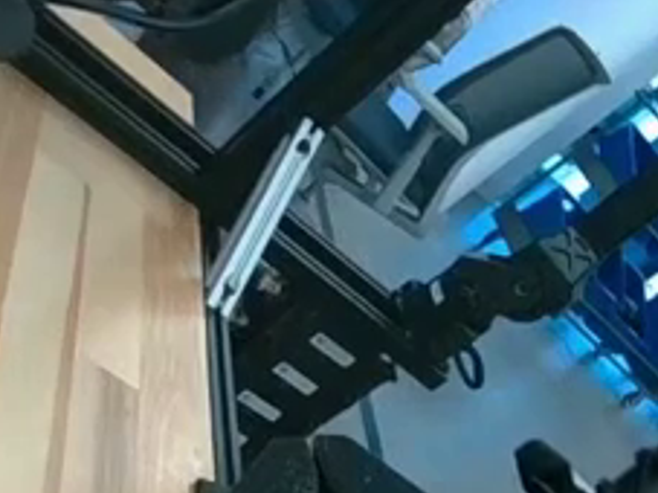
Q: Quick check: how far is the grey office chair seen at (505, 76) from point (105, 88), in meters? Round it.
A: 2.36
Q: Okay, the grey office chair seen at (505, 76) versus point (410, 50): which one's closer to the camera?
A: point (410, 50)
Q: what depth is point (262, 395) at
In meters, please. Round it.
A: 0.80
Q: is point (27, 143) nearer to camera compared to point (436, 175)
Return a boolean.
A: True
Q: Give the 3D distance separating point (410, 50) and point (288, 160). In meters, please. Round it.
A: 0.11
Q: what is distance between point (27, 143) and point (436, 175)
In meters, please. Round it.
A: 2.35
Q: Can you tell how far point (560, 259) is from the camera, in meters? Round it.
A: 0.76
